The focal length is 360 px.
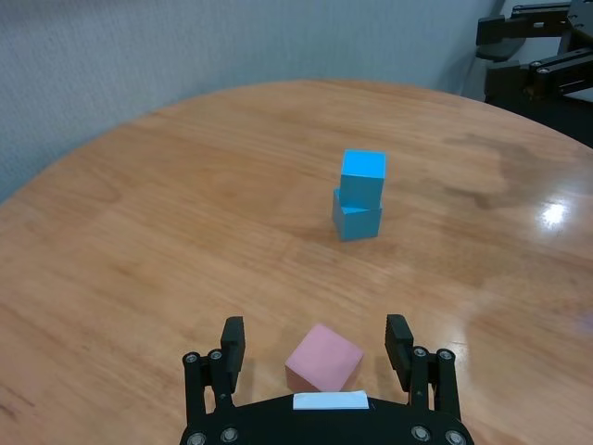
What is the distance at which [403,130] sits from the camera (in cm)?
39.9

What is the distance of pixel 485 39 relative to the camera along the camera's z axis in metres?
0.284

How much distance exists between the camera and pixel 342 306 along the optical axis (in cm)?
24.4

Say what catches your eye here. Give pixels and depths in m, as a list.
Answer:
- pink block (323,360): 0.186 m

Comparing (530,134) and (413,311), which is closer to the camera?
(413,311)

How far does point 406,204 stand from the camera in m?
0.314

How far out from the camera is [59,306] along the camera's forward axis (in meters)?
0.251

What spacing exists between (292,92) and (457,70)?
3.010 feet

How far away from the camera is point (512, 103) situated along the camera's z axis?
3.579ft

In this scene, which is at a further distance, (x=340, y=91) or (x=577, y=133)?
(x=577, y=133)

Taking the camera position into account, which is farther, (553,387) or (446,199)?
(446,199)

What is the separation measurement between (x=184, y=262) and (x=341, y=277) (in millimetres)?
118

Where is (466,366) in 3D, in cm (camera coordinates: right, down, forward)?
(10.2, 8.2, 21.1)

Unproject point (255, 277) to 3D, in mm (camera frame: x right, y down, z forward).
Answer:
(-27, 37, 263)

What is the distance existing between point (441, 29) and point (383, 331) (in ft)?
3.198

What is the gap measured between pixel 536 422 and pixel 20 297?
0.334 metres

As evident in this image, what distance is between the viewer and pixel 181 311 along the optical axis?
0.802 ft

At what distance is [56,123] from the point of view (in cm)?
38.2
